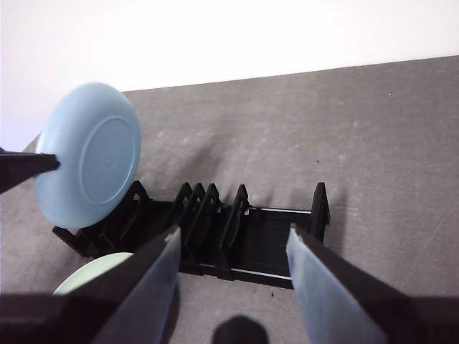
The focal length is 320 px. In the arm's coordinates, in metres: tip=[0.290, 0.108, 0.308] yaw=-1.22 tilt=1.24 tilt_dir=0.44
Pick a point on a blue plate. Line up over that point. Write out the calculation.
Blue plate: at (90, 163)
Spot straight below the gripper: below the picture
Offset right in the picture ≈ -0.208 m
Offset up in the picture ≈ 0.225 m
Picture right, in the arm's axes = (cos(yaw), sin(yaw)) = (cos(-1.22), sin(-1.22)) = (0.344, -0.939)
Picture up, in the arm's axes = (-sin(yaw), cos(yaw)) = (0.939, 0.344)
Move = offset right · picture right + offset up · picture up = -0.208 · (0.344, -0.939) + 0.225 · (0.939, 0.344) = (0.140, 0.273) m
Target = tip + move = (0.290, 0.108) + (0.140, 0.273) = (0.430, 0.381) m
Length of the move = √(0.140² + 0.273²) = 0.307 m
Lined up already (within 0.02 m)? 0.307 ≥ 0.02, so no
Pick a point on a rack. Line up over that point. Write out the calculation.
Rack: at (237, 240)
Spot straight below the gripper: below the picture
Offset right in the picture ≈ -0.062 m
Offset up in the picture ≈ 0.206 m
Picture right, in the arm's axes = (cos(yaw), sin(yaw)) = (cos(-1.22), sin(-1.22)) = (0.344, -0.939)
Picture up, in the arm's axes = (-sin(yaw), cos(yaw)) = (0.939, 0.344)
Move = offset right · picture right + offset up · picture up = -0.062 · (0.344, -0.939) + 0.206 · (0.939, 0.344) = (0.172, 0.129) m
Target = tip + move = (0.290, 0.108) + (0.172, 0.129) = (0.462, 0.237) m
Length of the move = √(0.172² + 0.129²) = 0.215 m
Lined up already (within 0.02 m)? 0.215 ≥ 0.02, so no
